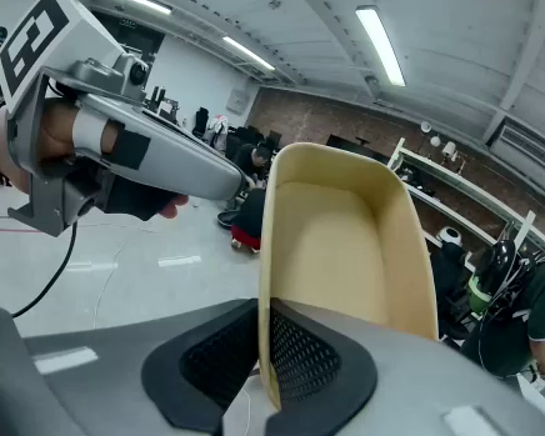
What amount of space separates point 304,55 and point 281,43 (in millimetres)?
468

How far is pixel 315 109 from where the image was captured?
12.480ft

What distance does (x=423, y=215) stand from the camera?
7.980 ft

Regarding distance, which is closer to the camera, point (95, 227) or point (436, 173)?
point (95, 227)

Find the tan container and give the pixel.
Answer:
(338, 259)

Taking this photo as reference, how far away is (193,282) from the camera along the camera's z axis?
52.10 inches

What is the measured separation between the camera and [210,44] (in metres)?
3.265

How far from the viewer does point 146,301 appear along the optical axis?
1.003 meters

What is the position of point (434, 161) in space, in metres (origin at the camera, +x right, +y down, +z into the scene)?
(2.465, -0.826, 2.287)

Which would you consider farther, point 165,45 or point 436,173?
point 165,45

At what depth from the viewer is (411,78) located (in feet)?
6.075

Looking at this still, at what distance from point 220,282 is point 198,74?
5.097m

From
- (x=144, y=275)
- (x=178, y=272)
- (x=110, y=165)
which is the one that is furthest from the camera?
(x=178, y=272)

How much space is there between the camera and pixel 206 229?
2.027 metres

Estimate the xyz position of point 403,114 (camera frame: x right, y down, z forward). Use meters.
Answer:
(2.166, -1.683, 2.497)

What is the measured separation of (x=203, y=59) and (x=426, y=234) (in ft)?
19.338

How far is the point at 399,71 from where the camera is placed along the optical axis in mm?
1443

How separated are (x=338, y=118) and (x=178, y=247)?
3671mm
